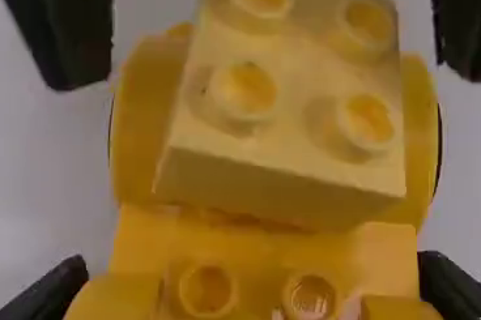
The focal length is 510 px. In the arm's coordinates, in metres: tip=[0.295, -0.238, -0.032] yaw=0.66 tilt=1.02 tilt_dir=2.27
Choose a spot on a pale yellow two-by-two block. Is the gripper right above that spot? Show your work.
Pale yellow two-by-two block: at (280, 94)
Going straight down, the gripper lands at: (253, 282)
Gap right in the image ~ 0.007 m
Gap up in the image ~ 0.015 m
Image right, in the arm's axes = (cos(yaw), sin(yaw)) = (cos(0.66), sin(0.66)) = (0.790, 0.613)
Image up, in the arm's axes = (-sin(yaw), cos(yaw)) = (-0.613, 0.790)
Move = gap right * image right + gap up * image up = 0.007 * (0.790, 0.613) + 0.015 * (-0.613, 0.790) = (-0.004, 0.016) m
New position = tip + move = (0.295, -0.238) + (-0.004, 0.016) = (0.291, -0.222) m
Distance to move = sqrt((-0.004)**2 + 0.016**2) = 0.016 m
Lined up (within 0.02 m)? 0.016 < 0.02, so yes
